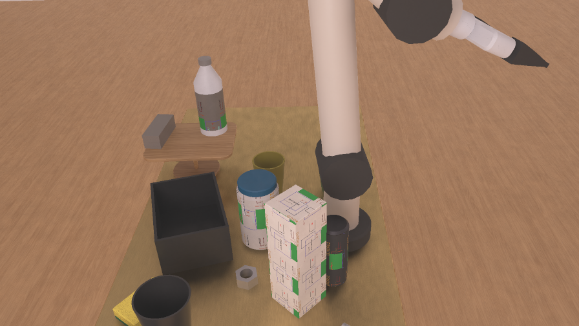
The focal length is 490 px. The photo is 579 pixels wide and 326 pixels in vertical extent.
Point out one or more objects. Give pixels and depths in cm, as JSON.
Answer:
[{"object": "can", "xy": [336, 249], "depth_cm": 85.3}, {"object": "box", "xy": [296, 249], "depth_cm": 76.2}, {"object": "bottle", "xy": [209, 99], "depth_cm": 114.8}, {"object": "jar", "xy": [252, 205], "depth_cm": 92.7}]

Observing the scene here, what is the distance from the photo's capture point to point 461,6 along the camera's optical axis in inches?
28.74

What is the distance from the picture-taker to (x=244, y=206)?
0.94 m

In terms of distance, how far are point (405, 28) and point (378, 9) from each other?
64mm

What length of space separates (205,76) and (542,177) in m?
1.74

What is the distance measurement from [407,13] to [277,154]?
0.49 metres

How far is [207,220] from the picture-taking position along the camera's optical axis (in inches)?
42.24

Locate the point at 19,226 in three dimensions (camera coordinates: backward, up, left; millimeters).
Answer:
(-2061, -265, 1125)

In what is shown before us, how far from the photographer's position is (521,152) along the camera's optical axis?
7.860 ft

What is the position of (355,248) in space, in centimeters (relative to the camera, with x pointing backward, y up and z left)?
(-97.7, -16.9, -13.0)

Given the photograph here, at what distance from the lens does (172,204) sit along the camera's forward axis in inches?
43.00

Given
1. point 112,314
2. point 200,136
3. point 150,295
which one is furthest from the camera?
point 200,136

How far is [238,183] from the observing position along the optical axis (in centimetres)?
93.6

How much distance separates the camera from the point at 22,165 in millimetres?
2450

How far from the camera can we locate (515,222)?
6.485ft

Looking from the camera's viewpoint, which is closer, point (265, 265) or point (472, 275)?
point (265, 265)

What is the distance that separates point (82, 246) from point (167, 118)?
1.00 metres

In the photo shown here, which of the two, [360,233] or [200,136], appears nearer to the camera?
[360,233]
